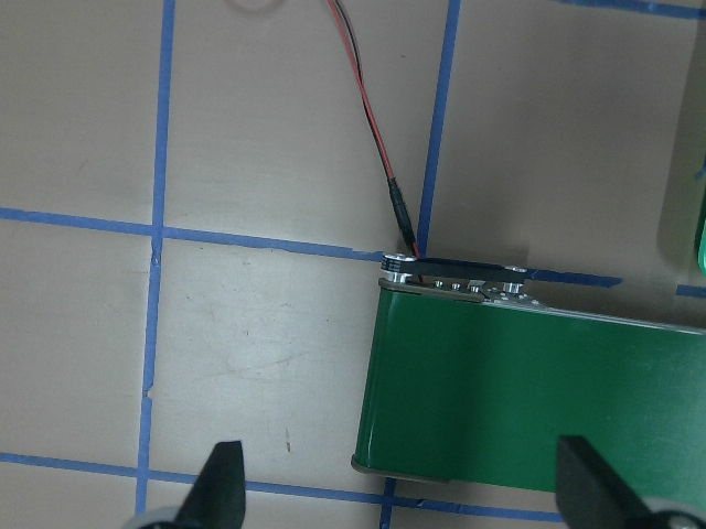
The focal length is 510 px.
measured depth of point (x=675, y=291): 47 cm
farther-by point (x=537, y=510) vs point (x=412, y=324): 10 cm
estimated depth of point (x=338, y=348): 48 cm
measured depth of point (x=178, y=243): 46 cm
distance from point (x=511, y=60) to point (x=537, y=510): 42 cm
